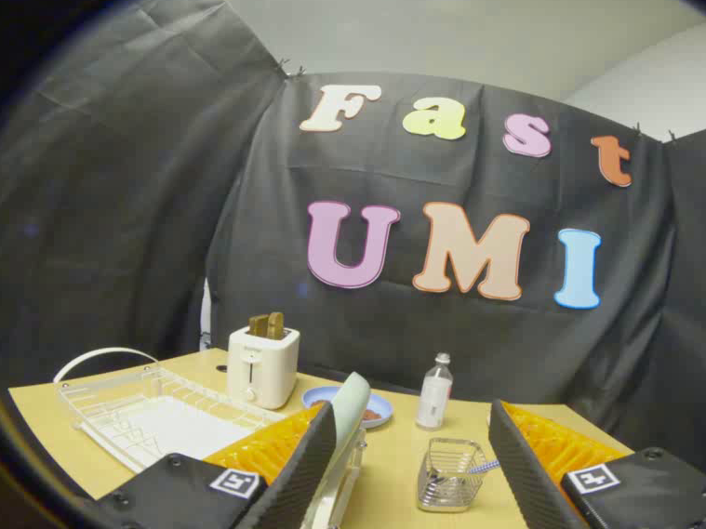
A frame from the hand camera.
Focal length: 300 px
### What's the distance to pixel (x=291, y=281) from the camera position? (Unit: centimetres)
98.7

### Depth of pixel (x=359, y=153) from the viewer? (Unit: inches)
39.5

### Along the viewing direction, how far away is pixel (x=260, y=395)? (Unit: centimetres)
52.7

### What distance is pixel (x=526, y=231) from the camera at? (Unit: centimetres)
87.3

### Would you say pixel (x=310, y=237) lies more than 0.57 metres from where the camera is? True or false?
true

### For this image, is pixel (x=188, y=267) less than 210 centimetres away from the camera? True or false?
true

